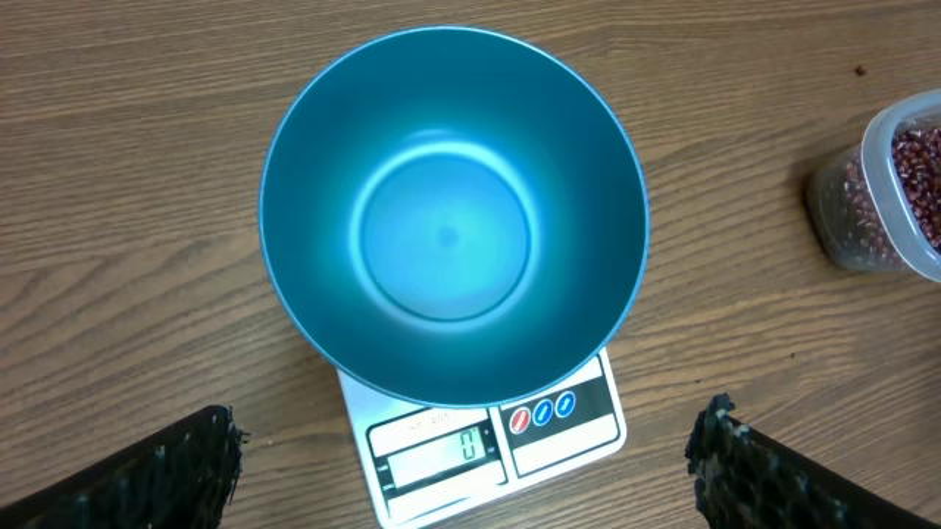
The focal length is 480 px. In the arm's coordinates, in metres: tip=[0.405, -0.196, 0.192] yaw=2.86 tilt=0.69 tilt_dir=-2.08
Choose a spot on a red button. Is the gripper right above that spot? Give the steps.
Red button: at (521, 416)
Going straight down, the gripper lands at: (425, 401)
Gap right in the image: about 0.061 m
Gap up in the image: about -0.014 m
Image right, in the arm's axes = (cos(yaw), sin(yaw)) = (cos(2.86), sin(2.86)) = (-0.961, 0.278)
Image up, in the arm's axes = (-sin(yaw), cos(yaw)) = (-0.278, -0.961)
Move = gap right * image right + gap up * image up = 0.061 * (-0.961, 0.278) + (-0.014) * (-0.278, -0.961) = (-0.055, 0.030) m
New position = tip + move = (0.405, -0.196) + (-0.055, 0.030) = (0.350, -0.166) m
Distance to move = sqrt((-0.055)^2 + 0.030^2) = 0.063 m
Lined up (within 0.02 m)? 0.063 >= 0.02, so no
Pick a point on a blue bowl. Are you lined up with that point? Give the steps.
Blue bowl: at (456, 215)
Going straight down, the gripper lands at: (425, 401)
Gap right in the image: about 0.020 m
Gap up in the image: about 0.096 m
Image right, in the arm's axes = (cos(yaw), sin(yaw)) = (cos(2.86), sin(2.86)) = (-0.961, 0.278)
Image up, in the arm's axes = (-sin(yaw), cos(yaw)) = (-0.278, -0.961)
Move = gap right * image right + gap up * image up = 0.020 * (-0.961, 0.278) + 0.096 * (-0.278, -0.961) = (-0.046, -0.087) m
New position = tip + move = (0.405, -0.196) + (-0.046, -0.087) = (0.359, -0.283) m
Distance to move = sqrt((-0.046)^2 + (-0.087)^2) = 0.098 m
Lined up (within 0.02 m)? 0.098 >= 0.02, so no
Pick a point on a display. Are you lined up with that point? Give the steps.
Display: at (452, 450)
Going straight down, the gripper lands at: (425, 401)
Gap right in the image: about 0.023 m
Gap up in the image: about -0.032 m
Image right, in the arm's axes = (cos(yaw), sin(yaw)) = (cos(2.86), sin(2.86)) = (-0.961, 0.278)
Image up, in the arm's axes = (-sin(yaw), cos(yaw)) = (-0.278, -0.961)
Move = gap right * image right + gap up * image up = 0.023 * (-0.961, 0.278) + (-0.032) * (-0.278, -0.961) = (-0.013, 0.037) m
New position = tip + move = (0.405, -0.196) + (-0.013, 0.037) = (0.392, -0.159) m
Distance to move = sqrt((-0.013)^2 + 0.037^2) = 0.039 m
Lined up (within 0.02 m)? 0.039 >= 0.02, so no
